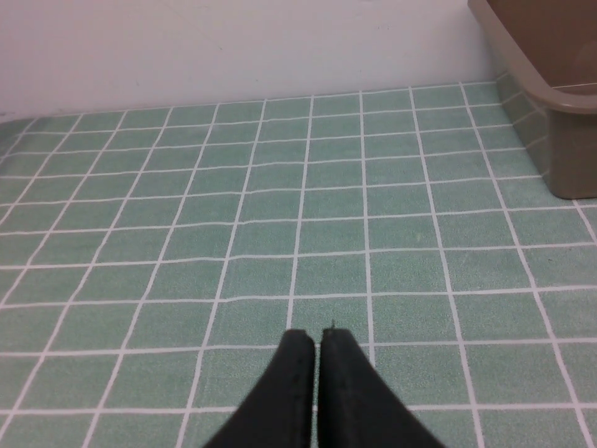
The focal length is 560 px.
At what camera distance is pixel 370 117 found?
52.5 cm

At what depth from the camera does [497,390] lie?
28.0cm

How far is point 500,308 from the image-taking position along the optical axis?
323 mm

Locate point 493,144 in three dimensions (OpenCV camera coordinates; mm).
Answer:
(162, -66, 466)

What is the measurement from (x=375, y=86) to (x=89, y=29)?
0.286m

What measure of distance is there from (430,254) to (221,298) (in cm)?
13.8

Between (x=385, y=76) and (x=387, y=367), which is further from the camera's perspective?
(x=385, y=76)

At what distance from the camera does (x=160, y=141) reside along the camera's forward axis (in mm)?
530

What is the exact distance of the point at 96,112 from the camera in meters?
0.601

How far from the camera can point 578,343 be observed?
0.982 feet

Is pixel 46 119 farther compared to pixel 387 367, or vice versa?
pixel 46 119

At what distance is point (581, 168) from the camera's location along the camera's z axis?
36.9 centimetres

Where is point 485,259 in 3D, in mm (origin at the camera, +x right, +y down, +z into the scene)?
(120, 23, 358)

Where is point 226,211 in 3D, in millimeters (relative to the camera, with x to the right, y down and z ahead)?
(-55, -10, 429)

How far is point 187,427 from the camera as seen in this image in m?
0.279

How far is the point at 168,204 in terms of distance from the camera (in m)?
0.445

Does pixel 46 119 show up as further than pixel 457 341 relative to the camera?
Yes

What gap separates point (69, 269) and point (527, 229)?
1.029 ft

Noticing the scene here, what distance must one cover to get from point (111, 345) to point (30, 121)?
36.0 centimetres

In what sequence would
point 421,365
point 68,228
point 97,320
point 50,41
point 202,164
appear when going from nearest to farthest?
point 421,365, point 97,320, point 68,228, point 202,164, point 50,41

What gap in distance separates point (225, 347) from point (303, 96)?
0.332 metres

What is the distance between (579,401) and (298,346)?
8.89 inches

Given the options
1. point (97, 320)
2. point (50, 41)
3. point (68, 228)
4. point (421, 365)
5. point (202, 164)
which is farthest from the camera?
point (50, 41)
